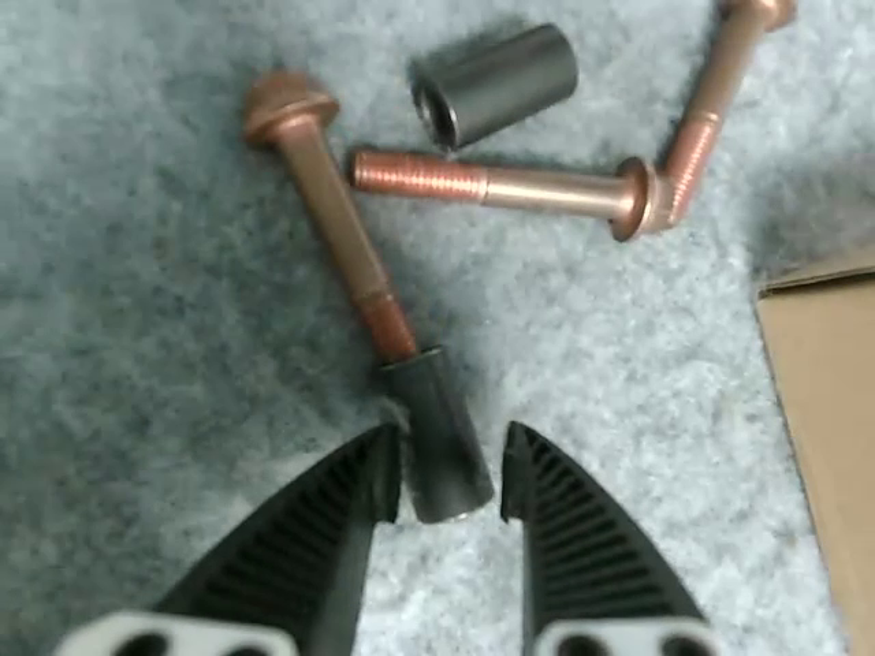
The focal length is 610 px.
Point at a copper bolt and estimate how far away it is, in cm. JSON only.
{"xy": [330, 205], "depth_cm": 12.1}
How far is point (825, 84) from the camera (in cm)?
17.7
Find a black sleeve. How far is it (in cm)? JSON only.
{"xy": [440, 438], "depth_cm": 11.3}
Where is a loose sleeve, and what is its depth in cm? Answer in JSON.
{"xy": [495, 82], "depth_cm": 12.7}
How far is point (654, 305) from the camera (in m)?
0.15
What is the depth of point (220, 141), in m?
0.12
